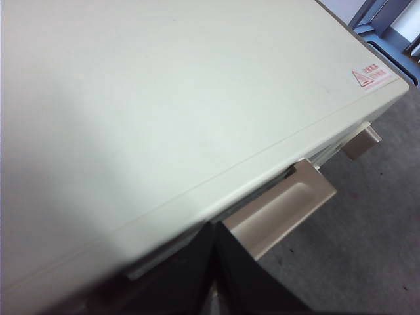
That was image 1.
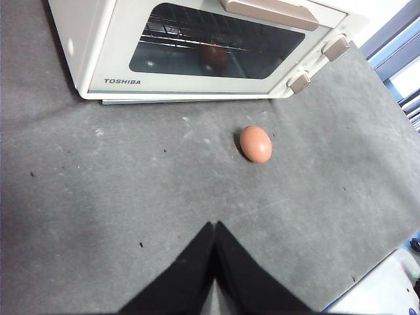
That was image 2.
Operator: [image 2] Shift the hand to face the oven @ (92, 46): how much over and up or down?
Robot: 4.4 inches to the left, then 2.8 inches up
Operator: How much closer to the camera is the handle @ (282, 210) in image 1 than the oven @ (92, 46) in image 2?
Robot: 4.8 inches
